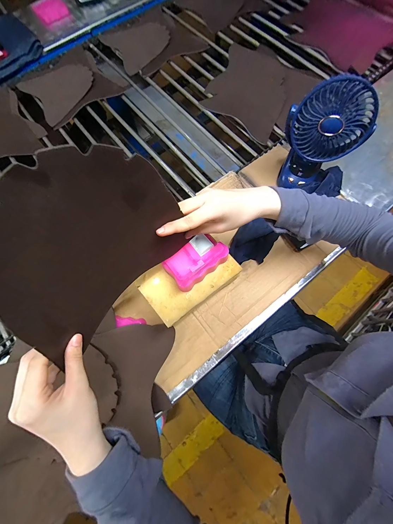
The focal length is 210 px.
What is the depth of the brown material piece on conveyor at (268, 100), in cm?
69.5
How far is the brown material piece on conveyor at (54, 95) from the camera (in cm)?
73.7
